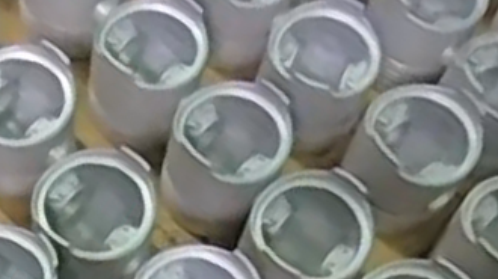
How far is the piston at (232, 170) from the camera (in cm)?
78.0
